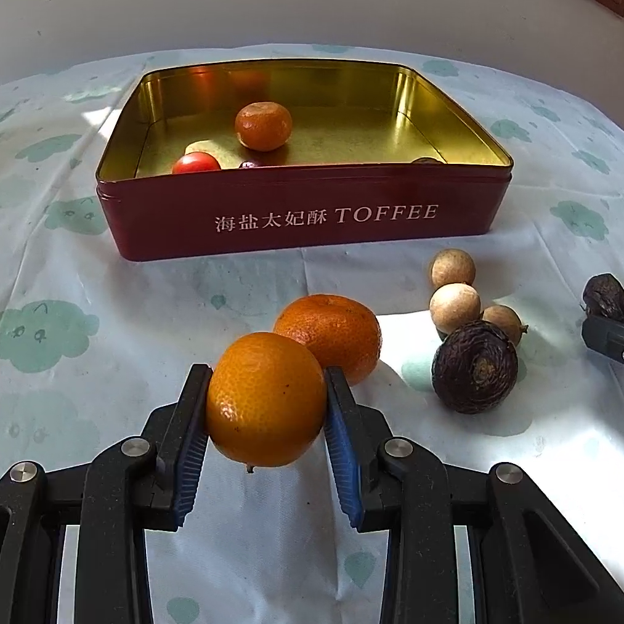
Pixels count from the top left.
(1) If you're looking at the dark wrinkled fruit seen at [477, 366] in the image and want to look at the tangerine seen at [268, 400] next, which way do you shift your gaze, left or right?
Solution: left
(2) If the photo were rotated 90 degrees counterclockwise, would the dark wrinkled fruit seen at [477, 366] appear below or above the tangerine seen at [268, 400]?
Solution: above
